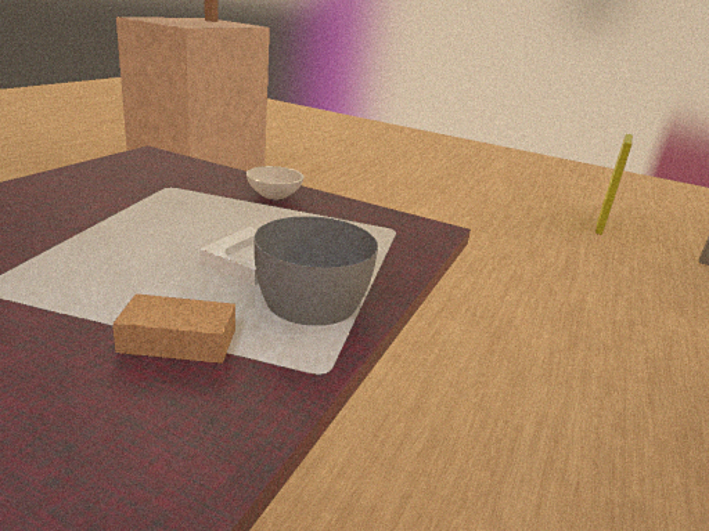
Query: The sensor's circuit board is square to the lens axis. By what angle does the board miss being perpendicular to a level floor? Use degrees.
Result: 26 degrees
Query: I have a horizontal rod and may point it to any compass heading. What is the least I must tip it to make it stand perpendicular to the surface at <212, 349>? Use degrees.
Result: 0 degrees
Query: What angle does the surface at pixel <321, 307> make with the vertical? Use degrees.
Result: 14 degrees
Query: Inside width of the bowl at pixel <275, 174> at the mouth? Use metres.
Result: 0.089 m
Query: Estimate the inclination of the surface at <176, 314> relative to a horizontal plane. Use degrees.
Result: 0 degrees
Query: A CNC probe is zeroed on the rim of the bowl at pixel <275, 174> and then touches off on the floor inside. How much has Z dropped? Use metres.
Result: 0.030 m
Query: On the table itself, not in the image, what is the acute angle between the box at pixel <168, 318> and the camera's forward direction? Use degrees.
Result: 88 degrees
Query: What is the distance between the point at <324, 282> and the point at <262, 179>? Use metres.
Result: 0.458 m
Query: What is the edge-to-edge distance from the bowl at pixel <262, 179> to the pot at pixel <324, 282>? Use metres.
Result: 0.241 m
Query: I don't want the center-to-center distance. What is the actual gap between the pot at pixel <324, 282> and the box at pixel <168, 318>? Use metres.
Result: 0.042 m
